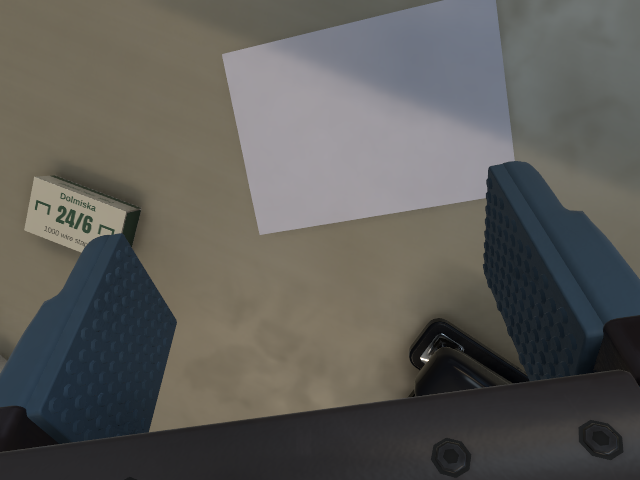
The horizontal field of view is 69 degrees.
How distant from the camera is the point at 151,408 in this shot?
0.405 ft

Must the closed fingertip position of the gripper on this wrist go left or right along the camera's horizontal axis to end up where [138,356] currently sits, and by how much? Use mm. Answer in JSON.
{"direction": "left", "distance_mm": 45}

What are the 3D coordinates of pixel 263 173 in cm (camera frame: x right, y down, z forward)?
(-3.3, -3.9, 27.3)

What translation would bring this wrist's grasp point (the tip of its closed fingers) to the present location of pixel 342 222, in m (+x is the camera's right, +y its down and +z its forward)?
(0.015, -0.014, 0.141)

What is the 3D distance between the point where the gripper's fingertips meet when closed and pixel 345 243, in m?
0.144

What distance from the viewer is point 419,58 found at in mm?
248

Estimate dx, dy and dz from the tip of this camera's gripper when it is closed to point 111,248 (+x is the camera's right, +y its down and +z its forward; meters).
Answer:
(-0.051, -0.001, -0.012)

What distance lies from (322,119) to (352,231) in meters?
0.066

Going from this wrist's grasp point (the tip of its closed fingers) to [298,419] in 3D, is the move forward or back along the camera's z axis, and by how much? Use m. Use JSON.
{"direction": "back", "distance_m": 0.066}

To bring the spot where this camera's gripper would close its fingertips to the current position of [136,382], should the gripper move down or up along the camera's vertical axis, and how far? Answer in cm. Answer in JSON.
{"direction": "down", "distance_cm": 3.2}

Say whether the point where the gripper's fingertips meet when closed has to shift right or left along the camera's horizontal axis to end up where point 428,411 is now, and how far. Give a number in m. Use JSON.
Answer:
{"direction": "right", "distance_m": 0.017}

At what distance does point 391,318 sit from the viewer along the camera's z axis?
278 millimetres

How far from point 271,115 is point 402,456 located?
23.2 cm

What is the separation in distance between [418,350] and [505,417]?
0.215 m

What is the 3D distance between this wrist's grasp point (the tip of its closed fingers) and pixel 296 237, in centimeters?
14.7

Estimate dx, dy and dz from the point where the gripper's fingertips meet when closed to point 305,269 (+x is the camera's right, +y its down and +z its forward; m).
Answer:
(-0.007, 0.014, 0.150)

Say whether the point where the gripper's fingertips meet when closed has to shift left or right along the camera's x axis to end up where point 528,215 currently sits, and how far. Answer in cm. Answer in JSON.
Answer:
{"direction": "right", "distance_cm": 4.6}

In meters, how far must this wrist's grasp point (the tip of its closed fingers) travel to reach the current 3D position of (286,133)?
0.150

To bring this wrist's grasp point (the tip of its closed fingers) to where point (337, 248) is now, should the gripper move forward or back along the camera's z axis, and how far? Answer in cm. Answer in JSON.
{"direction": "forward", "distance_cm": 14.4}

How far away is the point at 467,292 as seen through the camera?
0.268 metres
